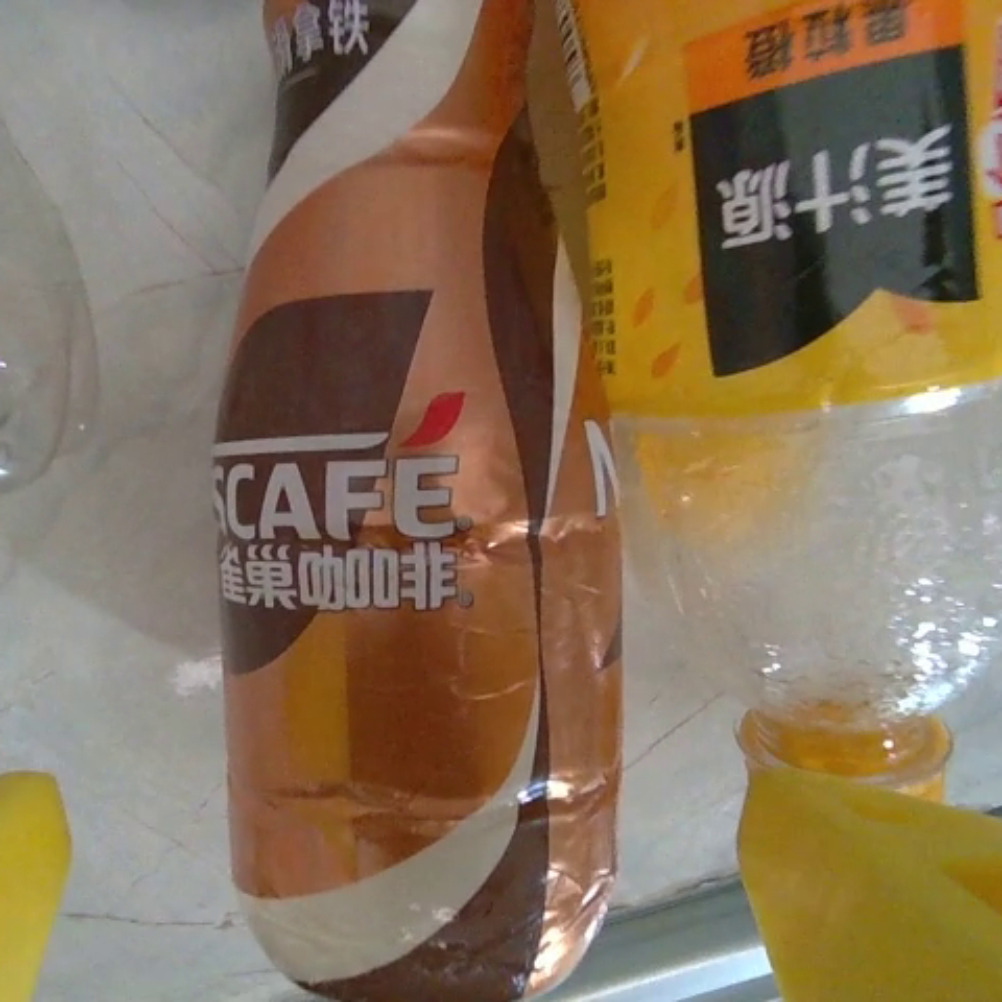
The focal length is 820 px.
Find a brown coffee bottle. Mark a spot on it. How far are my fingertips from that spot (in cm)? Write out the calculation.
Where the fingertips would meet: pixel (402, 813), depth ≈ 9.3 cm
Brown coffee bottle: pixel (408, 627), depth ≈ 9.6 cm
Forward = object depth - fingertip depth = 9.6 - 9.3 = 0.3 cm
Right of the fingertips ≈ 0.1 cm
Down from the fingertips ≈ -2.1 cm
Total distance = sqrt(forward^2 + right^2 + down^2) = sqrt(0.3^2 + 0.1^2 + (-2.1)^2) = 2.1 cm
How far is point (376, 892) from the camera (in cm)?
10.0
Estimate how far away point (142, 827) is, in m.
0.163
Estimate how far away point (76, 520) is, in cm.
14.6
